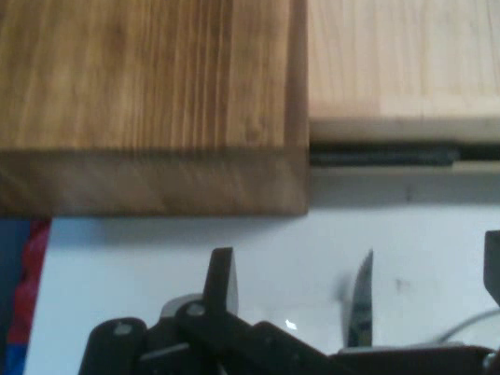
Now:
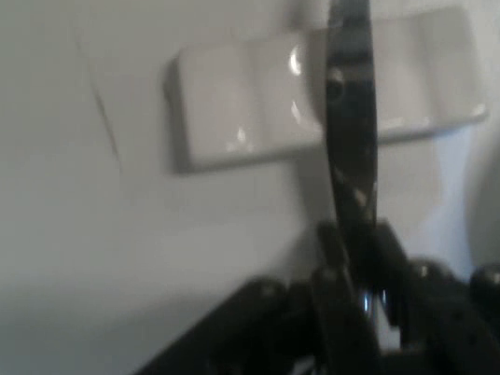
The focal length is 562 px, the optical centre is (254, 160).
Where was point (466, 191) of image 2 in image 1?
out of view
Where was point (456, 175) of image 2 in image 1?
out of view
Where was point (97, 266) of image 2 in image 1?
out of view
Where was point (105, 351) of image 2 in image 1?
out of view
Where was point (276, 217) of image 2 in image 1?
out of view
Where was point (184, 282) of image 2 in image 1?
out of view
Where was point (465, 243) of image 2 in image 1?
out of view
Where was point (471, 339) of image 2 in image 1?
on the gripper
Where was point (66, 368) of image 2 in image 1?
out of view
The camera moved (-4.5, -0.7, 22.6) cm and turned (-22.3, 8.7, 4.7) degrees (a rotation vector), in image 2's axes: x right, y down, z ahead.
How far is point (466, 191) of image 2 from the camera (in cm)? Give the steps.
In image 1: out of view, so can't triangulate
Depth by eye ≈ 21.2 cm
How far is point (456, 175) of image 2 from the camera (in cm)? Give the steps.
In image 1: out of view, so can't triangulate
Depth by eye ≈ 21.2 cm
